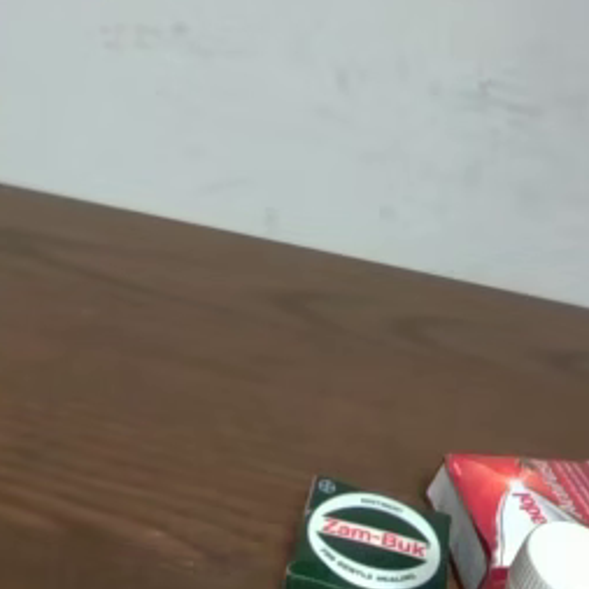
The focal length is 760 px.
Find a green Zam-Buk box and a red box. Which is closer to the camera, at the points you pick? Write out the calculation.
Green Zam-Buk box: at (364, 573), depth ≈ 29.3 cm
Red box: at (504, 494), depth ≈ 33.4 cm
Compare the depths: 29.3 < 33.4
Answer: green Zam-Buk box
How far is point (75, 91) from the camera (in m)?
0.560
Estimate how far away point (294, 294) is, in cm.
54.1
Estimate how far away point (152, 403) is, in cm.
40.2
